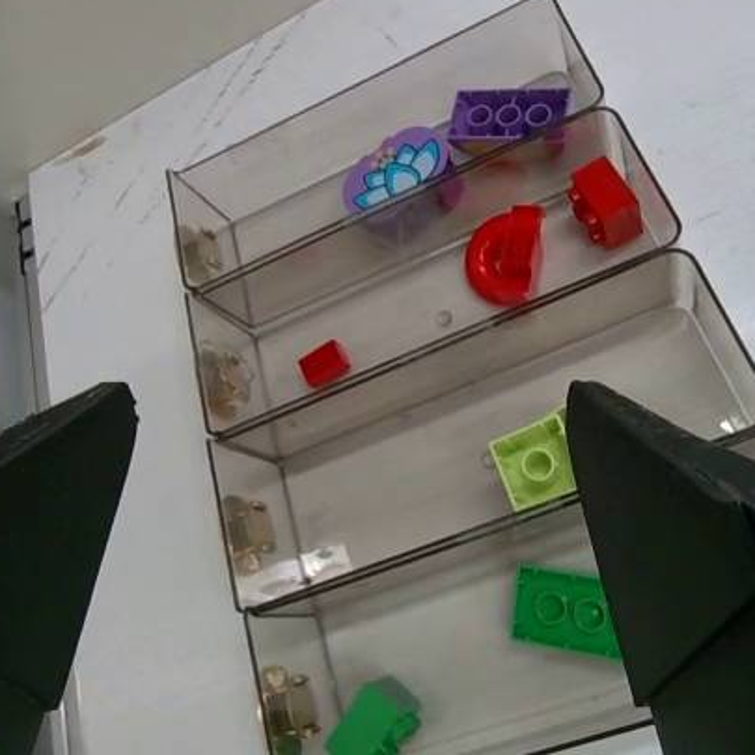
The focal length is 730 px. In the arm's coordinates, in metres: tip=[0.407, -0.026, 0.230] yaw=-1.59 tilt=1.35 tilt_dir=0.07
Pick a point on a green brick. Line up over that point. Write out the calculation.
Green brick: at (560, 614)
Going straight down, the gripper lands at: (509, 520)
Offset right in the picture ≈ 0.009 m
Offset up in the picture ≈ -0.032 m
Picture right, in the arm's axes = (cos(yaw), sin(yaw)) = (cos(-1.59), sin(-1.59)) = (-0.019, -1.000)
Picture up, in the arm's axes = (-sin(yaw), cos(yaw)) = (1.000, -0.019)
Move = offset right × picture right + offset up × picture up = 0.009 × (-0.019, -1.000) + (-0.032) × (1.000, -0.019) = (-0.032, -0.008) m
New position = tip + move = (0.407, -0.026) + (-0.032, -0.008) = (0.375, -0.034) m
Length of the move = √((-0.032)² + (-0.008)²) = 0.033 m
Lined up already (within 0.02 m)? 0.033 ≥ 0.02, so no
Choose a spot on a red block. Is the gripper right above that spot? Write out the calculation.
Red block: at (604, 204)
Going straight down, the gripper lands at: (509, 520)
Offset right in the picture ≈ 0.052 m
Offset up in the picture ≈ 0.142 m
Picture right, in the arm's axes = (cos(yaw), sin(yaw)) = (cos(-1.59), sin(-1.59)) = (-0.019, -1.000)
Picture up, in the arm's axes = (-sin(yaw), cos(yaw)) = (1.000, -0.019)
Move = offset right × picture right + offset up × picture up = 0.052 × (-0.019, -1.000) + 0.142 × (1.000, -0.019) = (0.141, -0.055) m
New position = tip + move = (0.407, -0.026) + (0.141, -0.055) = (0.548, -0.081) m
Length of the move = √(0.141² + (-0.055)²) = 0.151 m
Lined up (within 0.02 m)? 0.151 ≥ 0.02, so no
